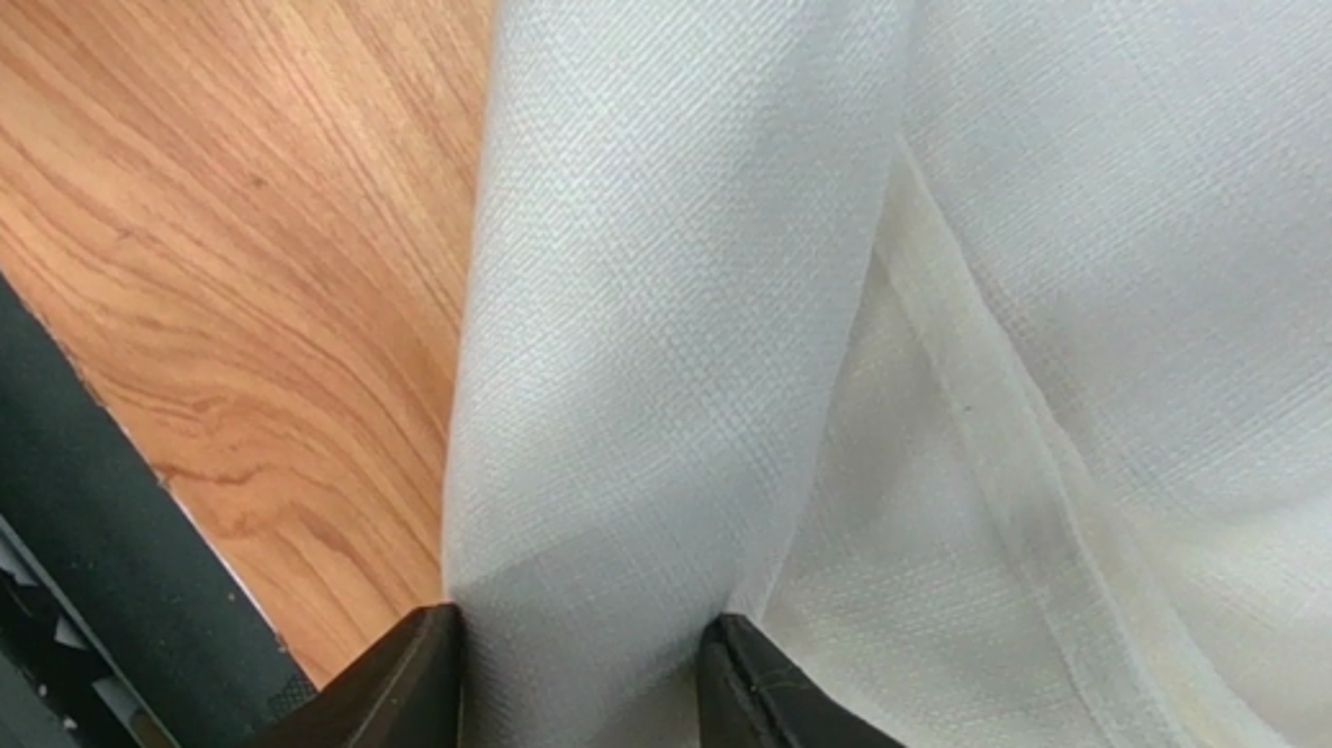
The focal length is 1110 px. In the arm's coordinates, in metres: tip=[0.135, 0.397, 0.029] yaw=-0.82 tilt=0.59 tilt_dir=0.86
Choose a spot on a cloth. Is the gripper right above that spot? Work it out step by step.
Cloth: pixel (1076, 314)
Spot straight below the gripper: (575, 637)
Gap right in the picture ≈ 0.066 m
Gap up in the picture ≈ 0.041 m
Picture right, in the arm's axes = (cos(yaw), sin(yaw)) = (cos(-0.82), sin(-0.82)) = (0.682, -0.731)
Picture up, in the arm's axes = (-sin(yaw), cos(yaw)) = (0.731, 0.682)
Move = gap right × picture right + gap up × picture up = 0.066 × (0.682, -0.731) + 0.041 × (0.731, 0.682) = (0.075, -0.020) m
Goal = tip + move = (0.135, 0.397) + (0.075, -0.020) = (0.210, 0.377) m
Distance to move = √(0.075² + (-0.020)²) = 0.078 m
Lined up (within 0.02 m)? 0.078 ≥ 0.02, so no
